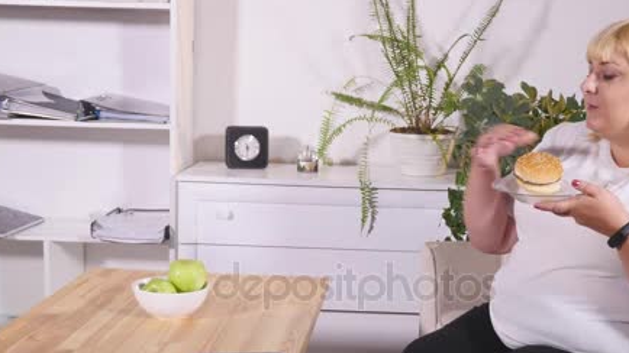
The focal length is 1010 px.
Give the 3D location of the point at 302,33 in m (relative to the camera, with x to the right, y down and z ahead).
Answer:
(-0.04, -0.47, 3.36)

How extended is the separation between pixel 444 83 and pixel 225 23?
0.75 m

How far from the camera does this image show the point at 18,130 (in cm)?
347

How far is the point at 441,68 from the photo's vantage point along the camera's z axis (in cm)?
330

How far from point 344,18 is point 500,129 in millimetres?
1471

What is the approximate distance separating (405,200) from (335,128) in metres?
0.47

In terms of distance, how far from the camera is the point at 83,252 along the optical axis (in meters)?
3.49

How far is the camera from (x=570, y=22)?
3307mm

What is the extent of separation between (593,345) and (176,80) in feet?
5.68

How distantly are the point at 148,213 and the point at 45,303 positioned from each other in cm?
119

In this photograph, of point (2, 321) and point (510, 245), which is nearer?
point (510, 245)

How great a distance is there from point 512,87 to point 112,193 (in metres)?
1.40

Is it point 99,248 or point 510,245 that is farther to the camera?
point 99,248

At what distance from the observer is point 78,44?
340 centimetres

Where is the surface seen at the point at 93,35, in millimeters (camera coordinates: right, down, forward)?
(-733, -469, 3395)

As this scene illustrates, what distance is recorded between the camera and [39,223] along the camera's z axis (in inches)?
133

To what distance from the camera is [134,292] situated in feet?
6.81

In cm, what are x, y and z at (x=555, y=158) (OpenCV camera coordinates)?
(44, -3, 184)

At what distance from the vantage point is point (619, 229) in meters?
1.58

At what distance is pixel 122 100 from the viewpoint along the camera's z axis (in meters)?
3.31
